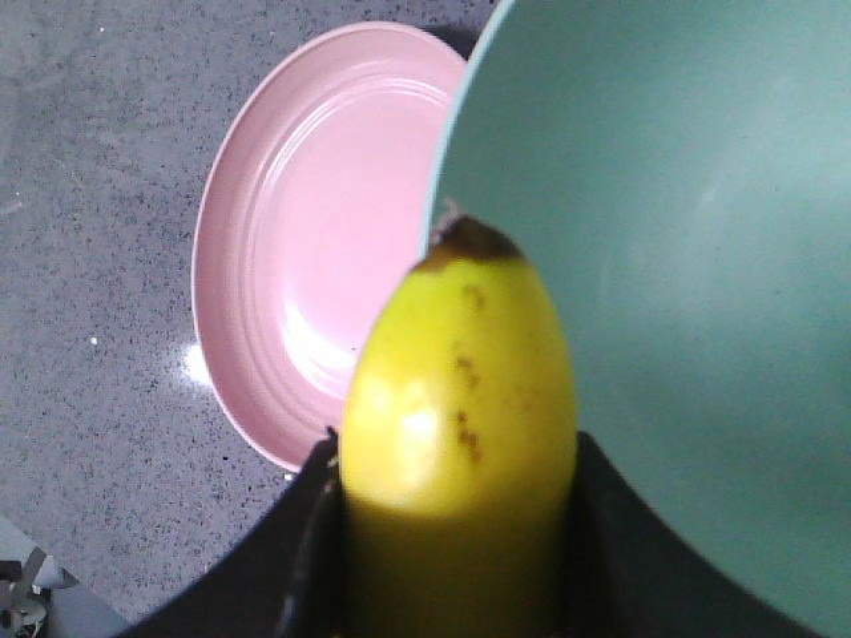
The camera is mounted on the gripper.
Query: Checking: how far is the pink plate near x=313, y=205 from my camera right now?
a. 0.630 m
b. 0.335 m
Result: b.
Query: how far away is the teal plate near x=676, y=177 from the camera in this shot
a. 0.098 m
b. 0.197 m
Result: b.
